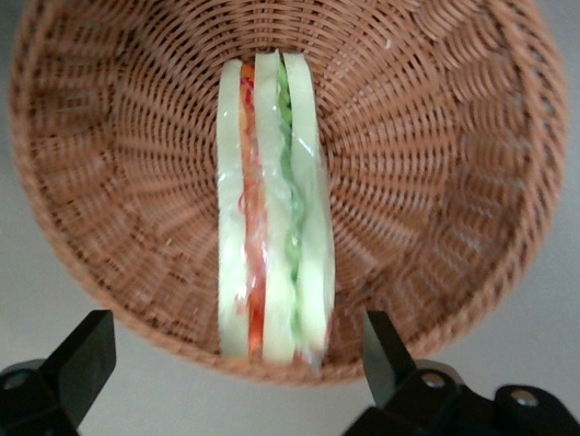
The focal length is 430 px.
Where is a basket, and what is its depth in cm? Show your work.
Location: (447, 132)
Endpoints: (14, 148), (564, 148)
Apparent size = 564 − 14 = 550 px
Actual size ≈ 28.7 cm
Distance from the camera = focal length × actual size ÷ apparent size = 430 × 28.7 ÷ 550 = 22.4 cm
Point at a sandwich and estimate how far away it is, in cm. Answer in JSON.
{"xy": [274, 214], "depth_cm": 19.5}
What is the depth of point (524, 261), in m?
0.217
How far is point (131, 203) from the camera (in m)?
0.296
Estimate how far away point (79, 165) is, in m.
0.270
